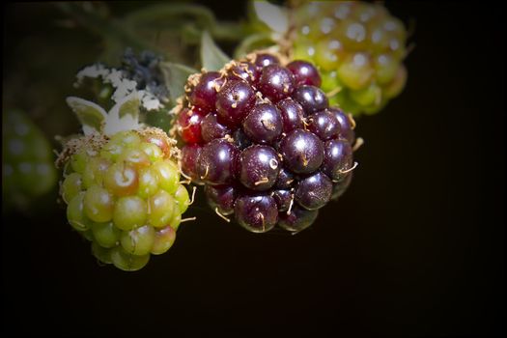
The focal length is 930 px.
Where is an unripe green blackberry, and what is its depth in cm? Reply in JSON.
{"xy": [123, 183], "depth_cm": 10.1}
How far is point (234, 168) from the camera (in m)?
0.105
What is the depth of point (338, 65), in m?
0.124
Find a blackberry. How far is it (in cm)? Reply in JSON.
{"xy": [266, 142], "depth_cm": 10.5}
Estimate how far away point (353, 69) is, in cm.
12.4
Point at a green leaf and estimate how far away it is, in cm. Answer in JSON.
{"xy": [124, 115], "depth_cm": 11.2}
